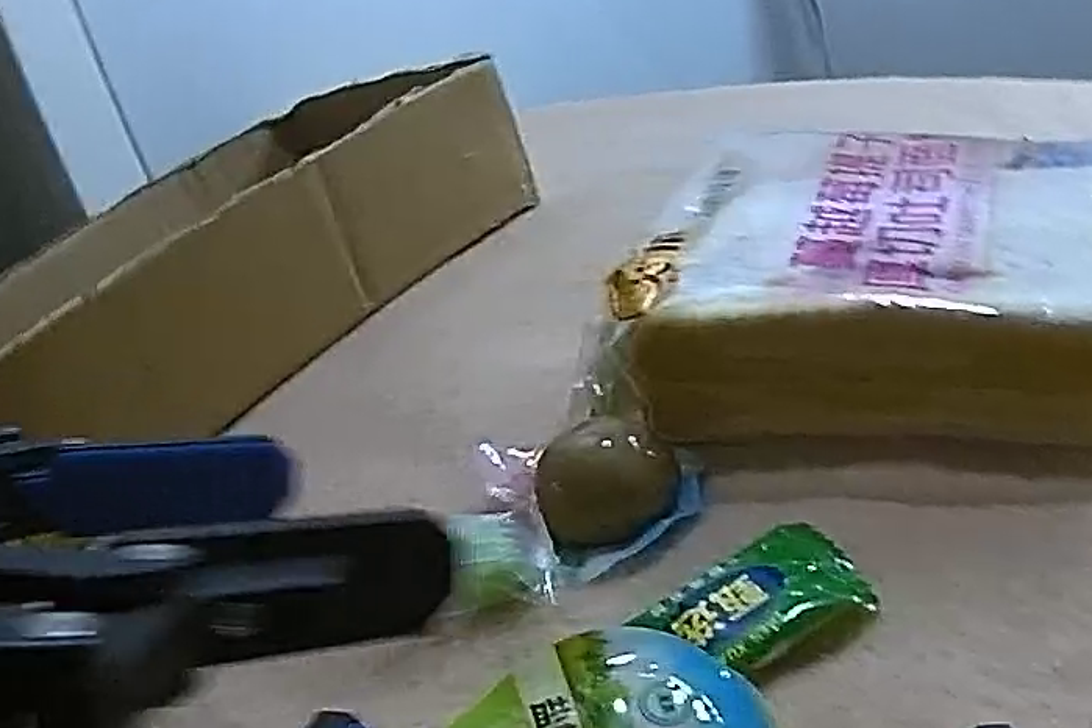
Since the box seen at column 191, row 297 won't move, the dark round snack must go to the left in the image to meet it.
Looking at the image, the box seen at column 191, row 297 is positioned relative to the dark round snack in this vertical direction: up.
